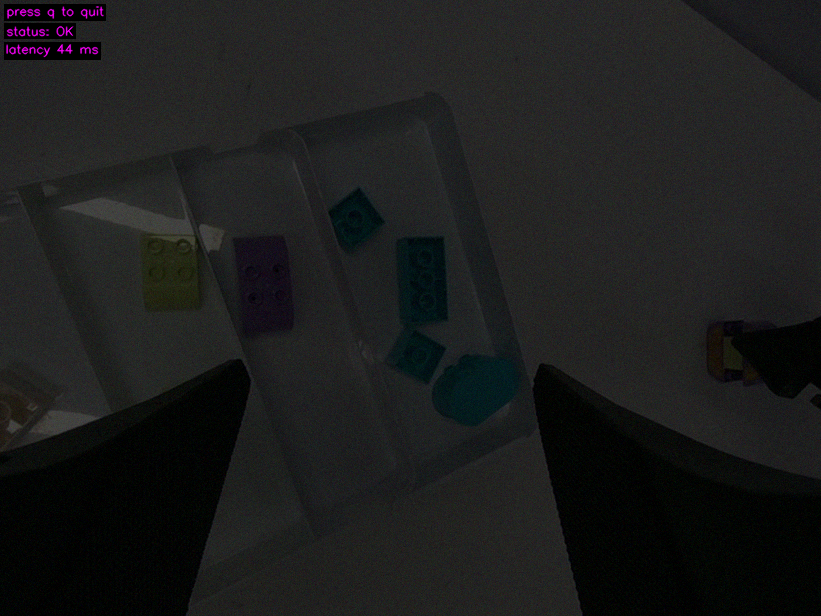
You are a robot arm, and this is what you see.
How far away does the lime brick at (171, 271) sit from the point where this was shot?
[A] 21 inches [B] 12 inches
B
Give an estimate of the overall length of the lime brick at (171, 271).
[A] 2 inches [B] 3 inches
A
